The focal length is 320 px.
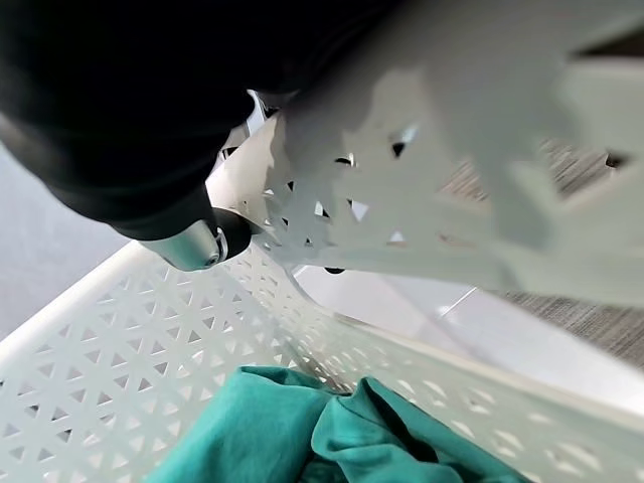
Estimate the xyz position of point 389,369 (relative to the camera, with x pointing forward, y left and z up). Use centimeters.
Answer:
(11.0, -2.9, -3.9)

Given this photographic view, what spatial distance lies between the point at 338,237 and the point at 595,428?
0.218 ft

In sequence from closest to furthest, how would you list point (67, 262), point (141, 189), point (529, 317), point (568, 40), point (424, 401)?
point (568, 40) → point (141, 189) → point (424, 401) → point (529, 317) → point (67, 262)

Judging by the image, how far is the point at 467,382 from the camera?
0.086m

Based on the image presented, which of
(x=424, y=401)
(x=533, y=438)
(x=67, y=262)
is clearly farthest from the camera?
(x=67, y=262)

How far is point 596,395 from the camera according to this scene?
0.134m

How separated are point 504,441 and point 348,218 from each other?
7.8 cm

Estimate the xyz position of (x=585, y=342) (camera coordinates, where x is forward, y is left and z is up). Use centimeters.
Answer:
(15.0, -13.3, -4.1)

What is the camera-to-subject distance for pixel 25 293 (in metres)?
0.374

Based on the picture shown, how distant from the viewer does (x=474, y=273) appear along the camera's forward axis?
0.062 metres

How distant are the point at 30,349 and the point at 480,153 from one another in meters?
0.164

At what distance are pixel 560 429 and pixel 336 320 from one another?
0.064 metres

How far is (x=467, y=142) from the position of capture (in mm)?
44

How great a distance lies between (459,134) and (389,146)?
0.012m

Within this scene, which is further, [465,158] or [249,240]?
[249,240]

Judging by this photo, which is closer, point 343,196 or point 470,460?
point 343,196

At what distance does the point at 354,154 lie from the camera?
61 millimetres

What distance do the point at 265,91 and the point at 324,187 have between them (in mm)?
24

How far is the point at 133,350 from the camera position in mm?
150

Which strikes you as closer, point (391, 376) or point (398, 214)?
point (398, 214)

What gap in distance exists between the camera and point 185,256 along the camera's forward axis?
8.5cm

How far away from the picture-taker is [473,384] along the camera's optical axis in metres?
0.085

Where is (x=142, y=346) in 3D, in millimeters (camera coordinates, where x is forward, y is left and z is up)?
(152, 78, -43)
